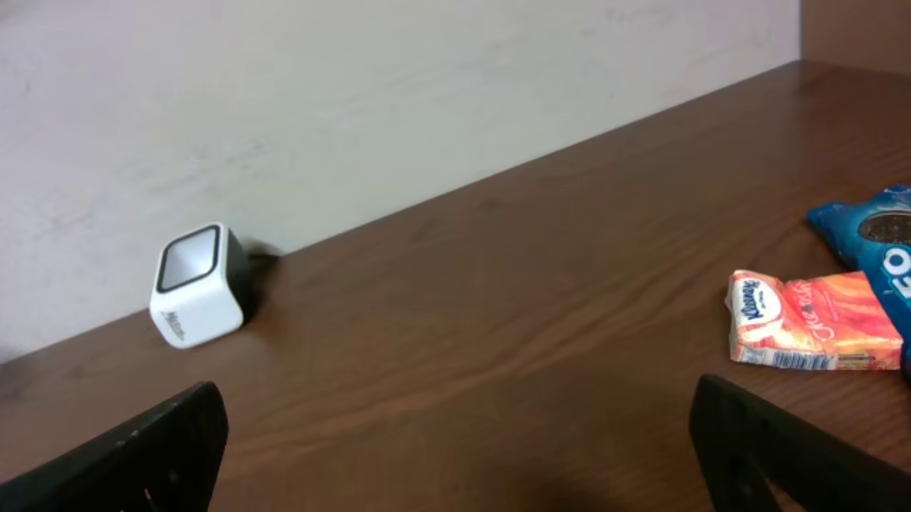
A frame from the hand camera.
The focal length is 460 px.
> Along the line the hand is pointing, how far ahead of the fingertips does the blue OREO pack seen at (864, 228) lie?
206 millimeters
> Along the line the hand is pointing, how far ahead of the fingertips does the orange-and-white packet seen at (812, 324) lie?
139 millimeters
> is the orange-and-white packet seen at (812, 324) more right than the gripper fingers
yes
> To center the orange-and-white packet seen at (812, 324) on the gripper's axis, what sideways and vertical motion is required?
right 195 millimeters; down 67 millimeters
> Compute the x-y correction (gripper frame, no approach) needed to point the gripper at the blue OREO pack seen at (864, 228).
right 266 millimeters; down 36 millimeters
